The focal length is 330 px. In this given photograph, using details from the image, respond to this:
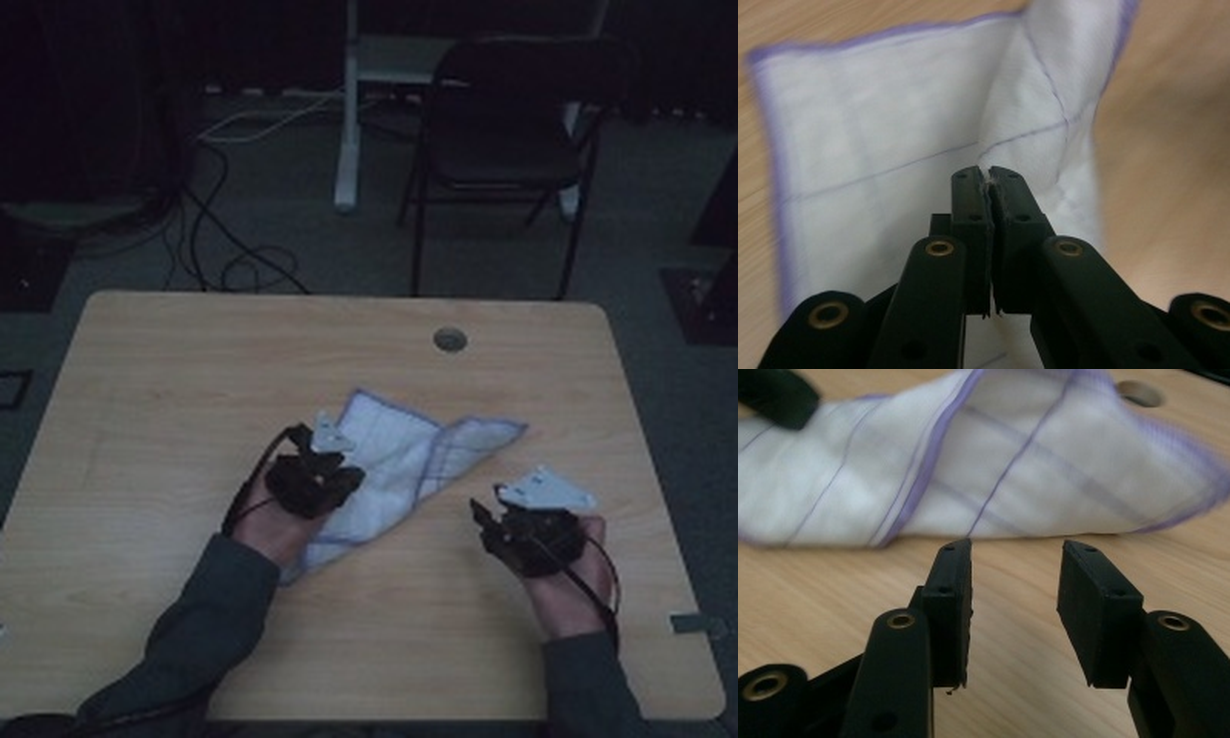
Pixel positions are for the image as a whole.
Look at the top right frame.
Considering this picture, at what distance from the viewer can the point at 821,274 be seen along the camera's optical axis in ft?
0.459

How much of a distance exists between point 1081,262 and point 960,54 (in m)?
0.174

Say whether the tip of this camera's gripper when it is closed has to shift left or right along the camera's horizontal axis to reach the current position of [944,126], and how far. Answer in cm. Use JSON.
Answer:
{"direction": "left", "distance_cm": 2.1}

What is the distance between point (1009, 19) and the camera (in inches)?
9.23

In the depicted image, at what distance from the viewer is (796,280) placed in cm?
13.7

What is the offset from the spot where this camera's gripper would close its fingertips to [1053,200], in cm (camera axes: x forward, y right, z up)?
(5.1, 3.4, 0.0)

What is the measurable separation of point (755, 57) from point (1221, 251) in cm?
27.8

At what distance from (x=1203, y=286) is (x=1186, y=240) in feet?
0.072

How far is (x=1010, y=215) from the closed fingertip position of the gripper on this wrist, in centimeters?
3.5

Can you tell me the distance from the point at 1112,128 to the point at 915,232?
0.127 m

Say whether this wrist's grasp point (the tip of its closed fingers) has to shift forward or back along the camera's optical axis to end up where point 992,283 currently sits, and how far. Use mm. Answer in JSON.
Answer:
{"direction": "back", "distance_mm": 27}

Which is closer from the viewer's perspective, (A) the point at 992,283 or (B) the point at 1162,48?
(A) the point at 992,283

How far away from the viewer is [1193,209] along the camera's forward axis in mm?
180

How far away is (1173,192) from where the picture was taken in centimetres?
18.3

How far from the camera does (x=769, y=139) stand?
0.550ft

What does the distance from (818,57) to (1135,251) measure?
8.22 inches

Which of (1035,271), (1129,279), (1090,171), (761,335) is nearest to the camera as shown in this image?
(1035,271)

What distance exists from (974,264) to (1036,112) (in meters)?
0.099

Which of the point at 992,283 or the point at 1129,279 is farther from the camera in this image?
the point at 1129,279

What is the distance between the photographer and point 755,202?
0.151 meters

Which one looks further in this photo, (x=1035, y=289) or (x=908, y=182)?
(x=908, y=182)

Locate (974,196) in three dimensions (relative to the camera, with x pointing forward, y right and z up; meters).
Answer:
(0.090, -0.003, -0.003)

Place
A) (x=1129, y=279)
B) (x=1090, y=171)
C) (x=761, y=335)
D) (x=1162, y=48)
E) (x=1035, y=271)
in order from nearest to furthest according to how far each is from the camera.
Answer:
(x=1035, y=271) < (x=761, y=335) < (x=1129, y=279) < (x=1090, y=171) < (x=1162, y=48)

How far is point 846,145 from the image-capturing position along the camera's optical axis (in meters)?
0.171

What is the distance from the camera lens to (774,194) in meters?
0.154

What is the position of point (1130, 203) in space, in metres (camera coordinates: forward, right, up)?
(0.176, 0.074, -0.010)

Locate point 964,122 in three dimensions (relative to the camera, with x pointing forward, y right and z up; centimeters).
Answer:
(18.8, -1.1, 3.5)
